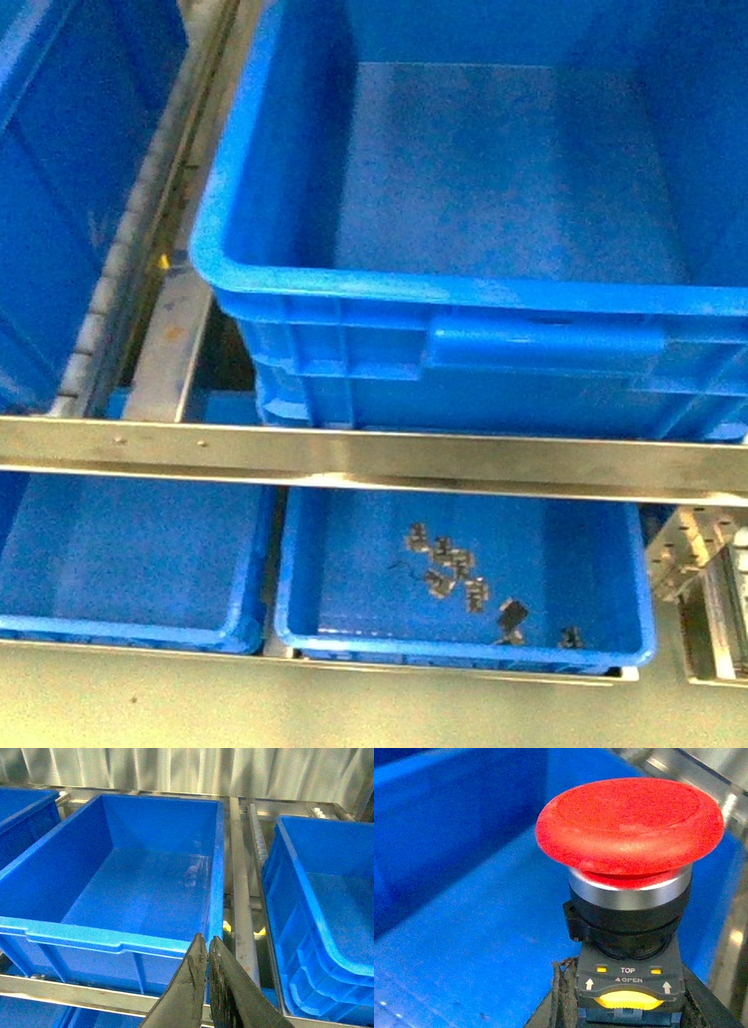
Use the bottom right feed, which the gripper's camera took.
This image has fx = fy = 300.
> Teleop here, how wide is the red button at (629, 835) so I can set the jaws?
1.7 inches
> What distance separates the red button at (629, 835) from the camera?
2.4 inches
